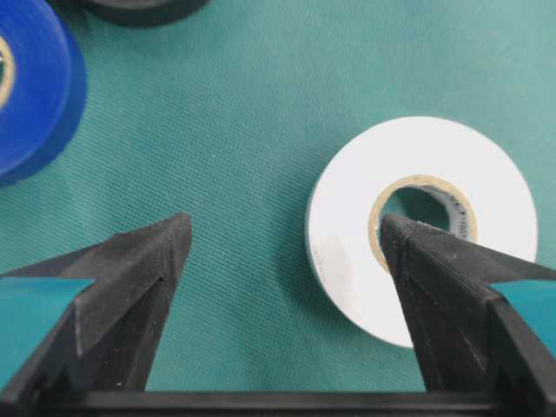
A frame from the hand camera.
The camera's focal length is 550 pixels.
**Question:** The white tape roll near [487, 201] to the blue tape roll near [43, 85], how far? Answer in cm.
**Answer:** approximately 15.0 centimetres

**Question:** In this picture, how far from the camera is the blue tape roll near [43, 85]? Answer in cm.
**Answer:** approximately 18.7 centimetres

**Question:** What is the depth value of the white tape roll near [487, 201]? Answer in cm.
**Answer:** approximately 17.0 centimetres

